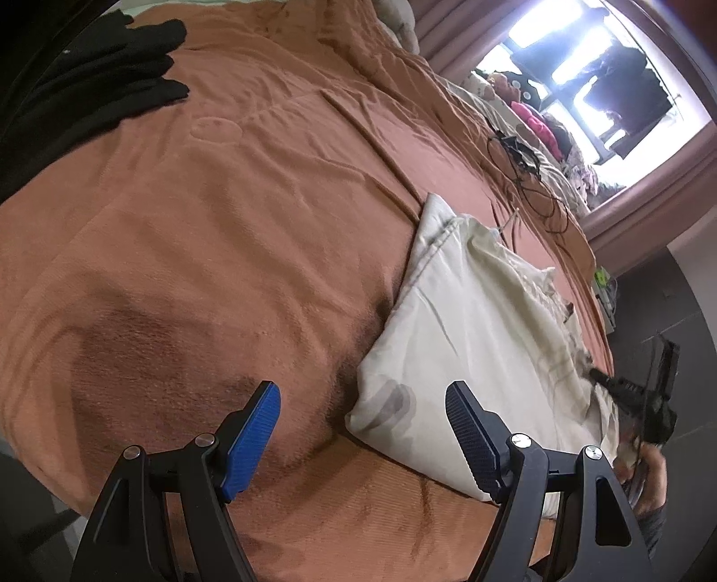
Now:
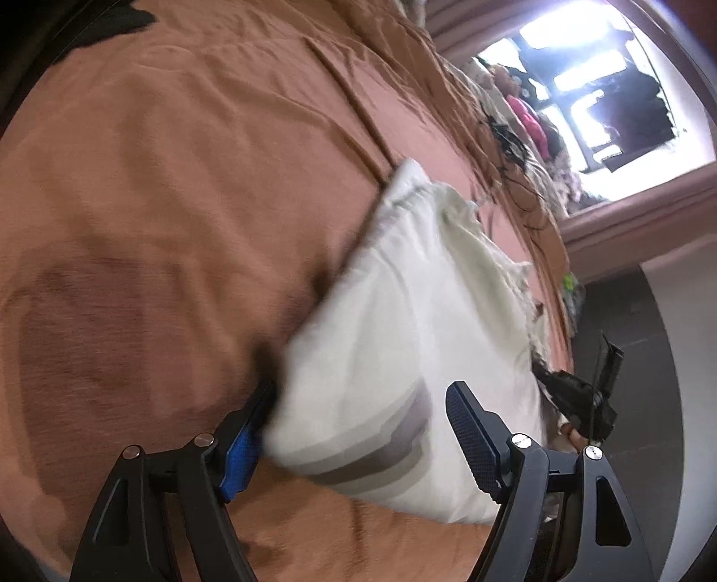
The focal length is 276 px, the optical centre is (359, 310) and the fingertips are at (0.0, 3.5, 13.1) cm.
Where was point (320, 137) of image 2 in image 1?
[360, 190]
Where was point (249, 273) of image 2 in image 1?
[333, 306]
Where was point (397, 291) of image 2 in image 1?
[434, 321]
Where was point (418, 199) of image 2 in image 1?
[447, 235]
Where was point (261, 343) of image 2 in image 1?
[346, 359]
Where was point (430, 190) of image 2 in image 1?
[456, 224]
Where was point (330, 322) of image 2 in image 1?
[387, 345]
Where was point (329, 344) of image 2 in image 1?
[387, 361]
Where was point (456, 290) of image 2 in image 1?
[486, 305]
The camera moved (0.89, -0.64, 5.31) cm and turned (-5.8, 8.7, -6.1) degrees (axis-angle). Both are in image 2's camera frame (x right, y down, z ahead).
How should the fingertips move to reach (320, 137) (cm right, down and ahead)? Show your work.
In image 1: (360, 190)
Lens distortion: too large to triangulate
Estimated depth ~ 18.5 cm
Right of the camera ~ -3.1 cm
Down from the camera ~ -13.7 cm
From the fingertips = (right, down, depth) - fingertips = (-3.1, -13.7, 18.5) - (0.0, 3.5, 13.1) = (-3.1, -17.2, 5.4) cm
Would closing now pinch that exact spot? no
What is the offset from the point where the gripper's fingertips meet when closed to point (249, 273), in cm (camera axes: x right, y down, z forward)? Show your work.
In image 1: (333, 306)
Lens distortion: too large to triangulate
Estimated depth ~ 12.1 cm
Right of the camera ~ -5.1 cm
Down from the camera ~ -1.7 cm
From the fingertips = (right, down, depth) - fingertips = (-5.1, -1.7, 12.1) - (0.0, 3.5, 13.1) = (-5.1, -5.2, -1.0) cm
Would closing now pinch that exact spot? no
